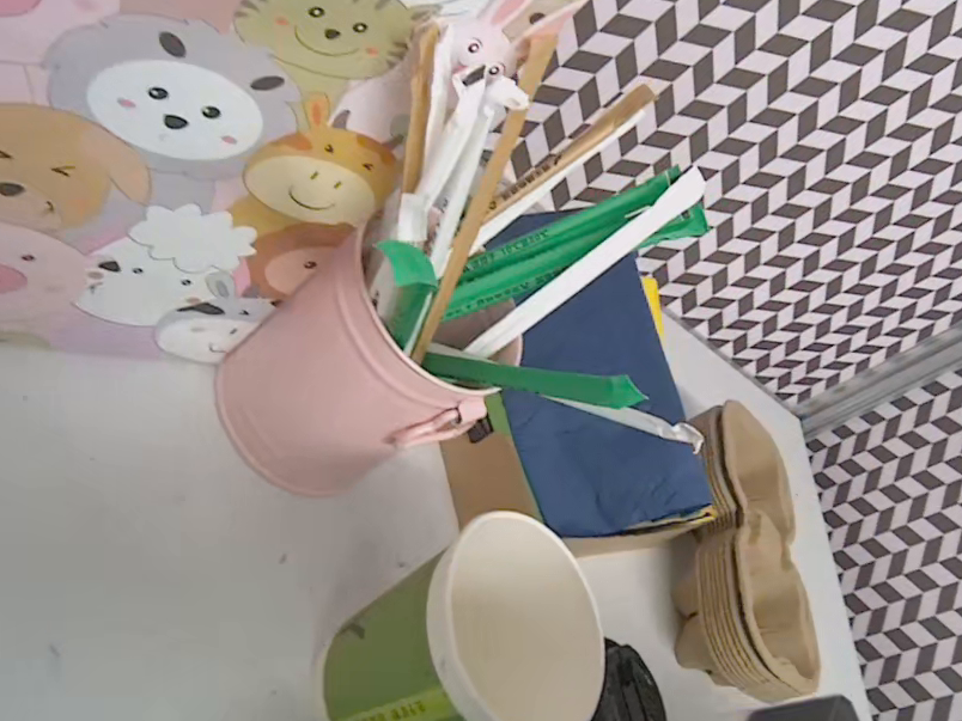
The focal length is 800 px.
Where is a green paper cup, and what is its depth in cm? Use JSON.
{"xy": [467, 666], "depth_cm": 29.9}
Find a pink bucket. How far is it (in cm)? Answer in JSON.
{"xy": [323, 402], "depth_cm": 34.9}
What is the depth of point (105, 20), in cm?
21.5
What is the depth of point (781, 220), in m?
0.76
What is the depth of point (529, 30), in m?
0.27
